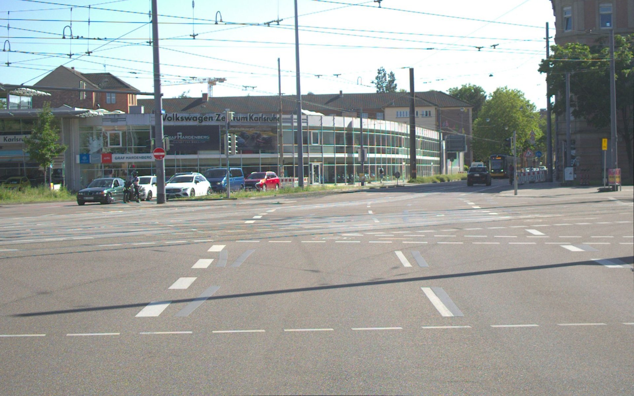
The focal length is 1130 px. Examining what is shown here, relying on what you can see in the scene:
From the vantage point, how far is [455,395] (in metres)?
7.89

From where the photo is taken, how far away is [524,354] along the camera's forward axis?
32.0 feet

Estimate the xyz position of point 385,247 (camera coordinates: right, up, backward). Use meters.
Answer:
(1.36, -1.03, -21.93)

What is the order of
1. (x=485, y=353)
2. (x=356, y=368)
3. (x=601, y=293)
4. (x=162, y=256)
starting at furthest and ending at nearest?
(x=162, y=256), (x=601, y=293), (x=485, y=353), (x=356, y=368)

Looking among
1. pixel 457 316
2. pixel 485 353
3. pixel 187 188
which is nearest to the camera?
pixel 485 353

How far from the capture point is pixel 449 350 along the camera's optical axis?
9.96 m

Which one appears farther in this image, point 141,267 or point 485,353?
point 141,267

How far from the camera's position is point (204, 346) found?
10310 mm

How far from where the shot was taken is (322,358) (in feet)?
31.4

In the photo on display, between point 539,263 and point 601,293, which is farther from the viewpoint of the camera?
point 539,263

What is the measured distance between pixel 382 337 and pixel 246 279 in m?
5.83

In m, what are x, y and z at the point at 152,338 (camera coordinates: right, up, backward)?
(-1.54, -1.37, -10.77)

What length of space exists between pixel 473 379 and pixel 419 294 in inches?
239

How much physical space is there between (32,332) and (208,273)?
6.21m

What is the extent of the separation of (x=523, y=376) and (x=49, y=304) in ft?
22.3

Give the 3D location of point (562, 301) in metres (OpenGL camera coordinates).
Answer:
(3.05, -1.31, -13.95)

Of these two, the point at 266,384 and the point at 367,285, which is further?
the point at 367,285

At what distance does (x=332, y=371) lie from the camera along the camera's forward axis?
8841mm

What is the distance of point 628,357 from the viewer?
9.64 m

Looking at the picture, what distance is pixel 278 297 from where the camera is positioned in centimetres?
1420

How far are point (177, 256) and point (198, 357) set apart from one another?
10.6m

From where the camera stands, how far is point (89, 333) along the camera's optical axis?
1111 centimetres

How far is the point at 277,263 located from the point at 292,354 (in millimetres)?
9133
